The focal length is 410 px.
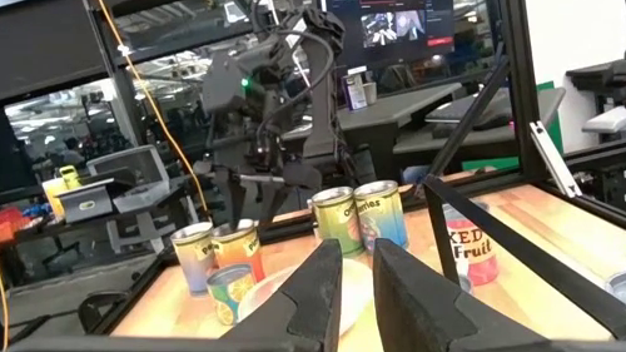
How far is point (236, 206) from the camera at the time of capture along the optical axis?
0.58 metres

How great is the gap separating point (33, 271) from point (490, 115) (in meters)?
4.30

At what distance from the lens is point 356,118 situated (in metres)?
1.22

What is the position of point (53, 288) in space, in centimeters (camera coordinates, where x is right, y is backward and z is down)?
(-236.9, -367.0, 102.8)

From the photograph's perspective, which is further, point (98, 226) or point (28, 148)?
point (28, 148)

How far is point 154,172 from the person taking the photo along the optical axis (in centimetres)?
251.7

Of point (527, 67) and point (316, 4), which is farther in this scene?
point (316, 4)

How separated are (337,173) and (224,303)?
0.33 metres

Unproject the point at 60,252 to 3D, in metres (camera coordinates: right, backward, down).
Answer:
(-2.352, -3.762, 0.713)

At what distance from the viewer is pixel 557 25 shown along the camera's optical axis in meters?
3.04

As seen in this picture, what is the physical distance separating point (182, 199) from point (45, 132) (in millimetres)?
1887

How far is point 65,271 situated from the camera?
380.1 centimetres

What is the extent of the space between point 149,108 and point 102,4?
2.827 feet

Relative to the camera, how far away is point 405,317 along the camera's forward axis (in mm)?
77

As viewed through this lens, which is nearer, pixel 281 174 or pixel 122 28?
pixel 281 174

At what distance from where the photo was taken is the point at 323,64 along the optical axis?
78.6cm

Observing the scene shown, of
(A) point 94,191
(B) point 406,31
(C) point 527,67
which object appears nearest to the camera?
(C) point 527,67

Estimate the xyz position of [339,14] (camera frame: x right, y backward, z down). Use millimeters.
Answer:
(65, -983, -390)

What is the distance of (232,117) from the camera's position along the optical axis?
543 millimetres

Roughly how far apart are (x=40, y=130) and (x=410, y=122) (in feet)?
11.71

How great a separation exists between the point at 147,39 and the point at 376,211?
3488 mm

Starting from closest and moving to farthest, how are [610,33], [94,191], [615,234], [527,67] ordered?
[615,234], [527,67], [94,191], [610,33]

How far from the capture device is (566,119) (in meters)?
3.20
